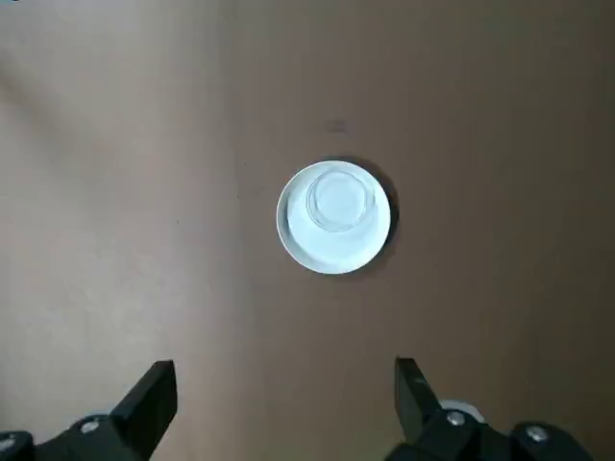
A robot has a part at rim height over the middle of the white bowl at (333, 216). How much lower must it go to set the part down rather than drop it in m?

0.014m.

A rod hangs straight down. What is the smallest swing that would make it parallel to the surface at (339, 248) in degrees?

89°.

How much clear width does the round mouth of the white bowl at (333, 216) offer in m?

0.174m.

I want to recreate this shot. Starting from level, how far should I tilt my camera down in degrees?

82°.

